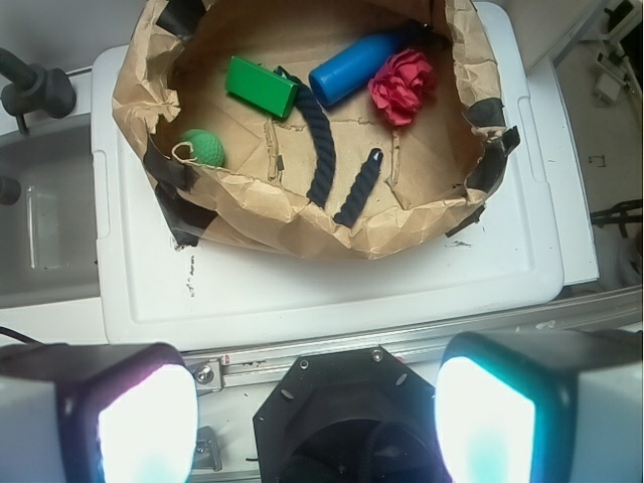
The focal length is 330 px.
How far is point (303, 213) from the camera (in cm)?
19.3
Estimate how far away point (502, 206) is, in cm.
30.5
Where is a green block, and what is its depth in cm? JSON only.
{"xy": [262, 86], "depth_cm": 28.9}
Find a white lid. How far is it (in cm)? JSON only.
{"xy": [332, 283], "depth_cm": 30.1}
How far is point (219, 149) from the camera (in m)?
0.283
